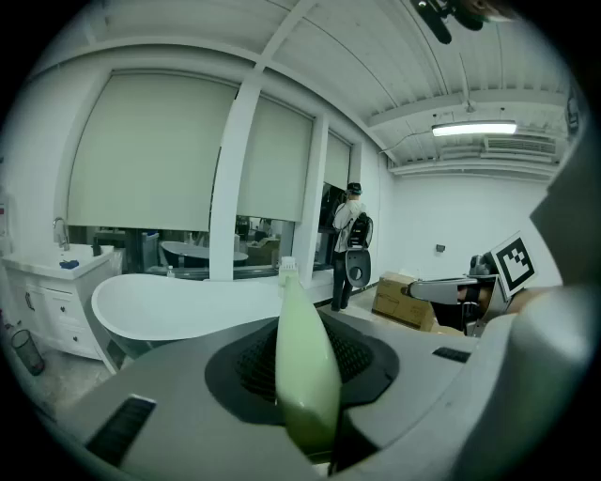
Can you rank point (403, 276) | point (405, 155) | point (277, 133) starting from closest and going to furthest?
1. point (277, 133)
2. point (403, 276)
3. point (405, 155)

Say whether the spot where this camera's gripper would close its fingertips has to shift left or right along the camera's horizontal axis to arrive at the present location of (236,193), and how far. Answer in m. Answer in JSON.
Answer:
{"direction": "left", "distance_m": 0.565}

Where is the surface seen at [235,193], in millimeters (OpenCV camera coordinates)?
(-563, -407, 1111)

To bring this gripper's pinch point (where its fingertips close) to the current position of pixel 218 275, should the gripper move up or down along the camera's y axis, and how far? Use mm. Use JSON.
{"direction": "down", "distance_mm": 243}

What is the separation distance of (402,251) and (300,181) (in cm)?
265.3

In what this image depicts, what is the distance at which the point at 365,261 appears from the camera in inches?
61.76

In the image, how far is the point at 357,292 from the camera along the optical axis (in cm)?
246.2

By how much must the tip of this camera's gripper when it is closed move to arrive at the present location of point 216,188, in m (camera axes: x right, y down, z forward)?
(-0.699, -0.489, 0.907)

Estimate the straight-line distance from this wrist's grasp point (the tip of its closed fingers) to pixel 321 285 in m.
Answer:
1.827

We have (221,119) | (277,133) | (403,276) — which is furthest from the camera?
(403,276)

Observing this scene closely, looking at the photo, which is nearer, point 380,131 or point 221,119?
point 221,119

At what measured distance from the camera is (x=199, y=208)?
1.060 m

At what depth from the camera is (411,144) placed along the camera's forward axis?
199.2 cm

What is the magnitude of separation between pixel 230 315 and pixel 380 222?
2824mm

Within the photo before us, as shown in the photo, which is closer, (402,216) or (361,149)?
(361,149)

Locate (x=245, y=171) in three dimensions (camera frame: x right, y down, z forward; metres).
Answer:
(-0.544, -0.687, 1.250)

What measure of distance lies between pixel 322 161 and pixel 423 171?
254.1 cm

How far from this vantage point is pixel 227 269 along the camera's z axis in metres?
1.165

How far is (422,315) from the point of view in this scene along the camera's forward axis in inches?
54.06

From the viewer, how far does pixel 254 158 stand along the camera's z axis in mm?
1270

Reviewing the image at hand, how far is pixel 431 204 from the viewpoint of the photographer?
2.297m

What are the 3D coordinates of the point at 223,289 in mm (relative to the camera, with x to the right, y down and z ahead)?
(-657, 403, 1070)

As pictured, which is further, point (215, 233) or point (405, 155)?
point (405, 155)

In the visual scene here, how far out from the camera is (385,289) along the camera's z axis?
1.725 m

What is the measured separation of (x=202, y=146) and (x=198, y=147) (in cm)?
3.4

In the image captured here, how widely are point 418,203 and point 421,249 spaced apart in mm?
987

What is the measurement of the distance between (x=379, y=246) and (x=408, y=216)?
39.32 inches
